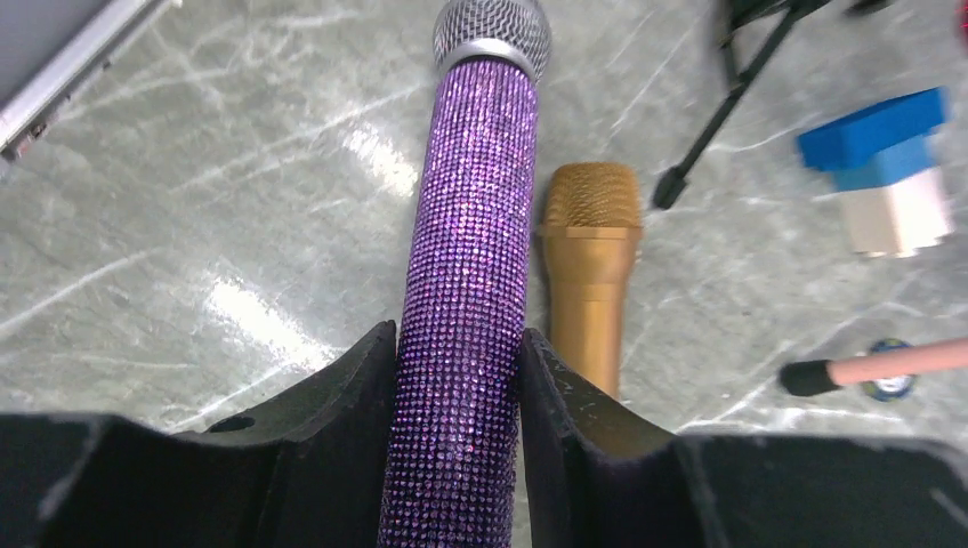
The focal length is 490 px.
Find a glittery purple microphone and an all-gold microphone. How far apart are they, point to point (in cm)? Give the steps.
Glittery purple microphone: pixel (449, 484), depth ≈ 12.0 cm
All-gold microphone: pixel (593, 214), depth ≈ 21.9 cm
Offset in the image plane ≈ 9.7 cm
Depth offset = 21.9 − 12.0 = 9.9 cm
Distance = √(offset in the image plane² + depth offset²) = √(9.7² + 9.9²) = 13.9 cm
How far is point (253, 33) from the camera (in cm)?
23.0
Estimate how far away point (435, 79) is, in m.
0.246
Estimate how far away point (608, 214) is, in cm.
21.8
